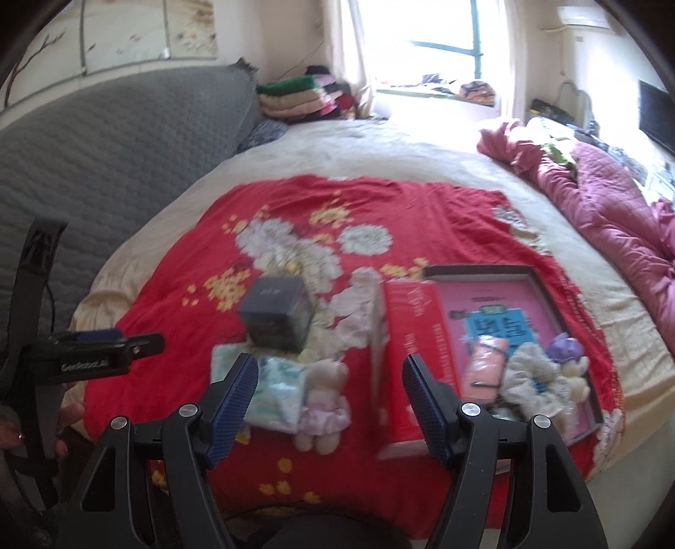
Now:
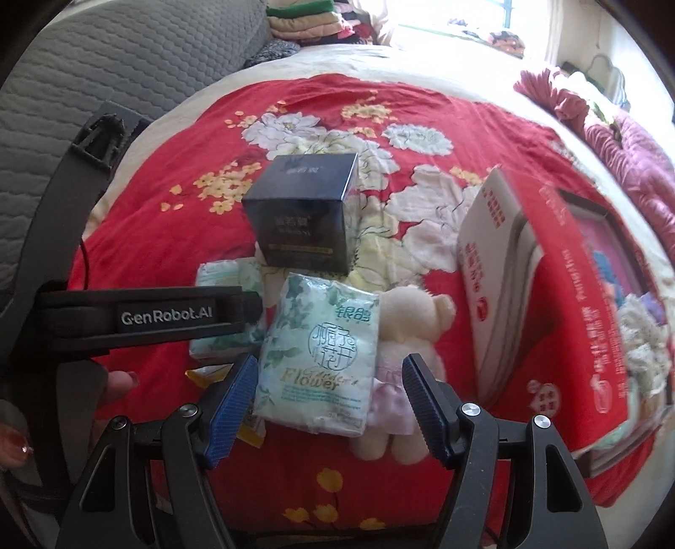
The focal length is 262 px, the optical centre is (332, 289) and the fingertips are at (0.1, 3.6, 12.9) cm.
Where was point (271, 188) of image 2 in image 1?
[252, 304]
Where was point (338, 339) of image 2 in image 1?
[282, 386]
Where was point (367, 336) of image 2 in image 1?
[298, 386]
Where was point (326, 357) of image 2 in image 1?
[275, 394]
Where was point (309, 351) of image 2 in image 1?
[267, 391]
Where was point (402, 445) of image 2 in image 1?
[320, 442]
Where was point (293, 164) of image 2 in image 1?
[265, 287]
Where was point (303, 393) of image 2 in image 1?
[265, 409]
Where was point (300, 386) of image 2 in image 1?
[264, 406]
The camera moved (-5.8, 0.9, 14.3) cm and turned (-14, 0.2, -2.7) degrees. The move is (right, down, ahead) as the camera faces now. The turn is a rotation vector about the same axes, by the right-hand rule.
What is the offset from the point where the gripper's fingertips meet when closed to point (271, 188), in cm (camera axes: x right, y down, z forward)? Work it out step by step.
Same point in image 1: (252, 304)
Lens distortion: too large to triangulate
Depth ~ 17.3 cm
Right of the camera ~ -4.4 cm
Down from the camera ~ -7.1 cm
Offset = (right, down, depth) - fingertips = (-4.4, -7.1, 17.3) - (0.1, 3.6, 12.9) = (-4.5, -10.7, 4.4) cm
Between the fingers? no
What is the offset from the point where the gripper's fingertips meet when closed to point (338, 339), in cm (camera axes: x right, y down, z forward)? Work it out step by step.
Same point in image 1: (282, 386)
Lens distortion: too large to triangulate
Depth ~ 12.4 cm
Right of the camera = (x - centre x) * depth / focal length = (338 - 332) * 12.4 / 262 = 0.3 cm
Down from the camera = (y - centre y) * depth / focal length = (339 - 289) * 12.4 / 262 = 2.4 cm
Offset = (right, down, depth) - fingertips = (0.3, 2.4, 12.4) - (0.1, 3.6, 12.9) = (0.2, -1.2, -0.5) cm
Between the fingers? maybe
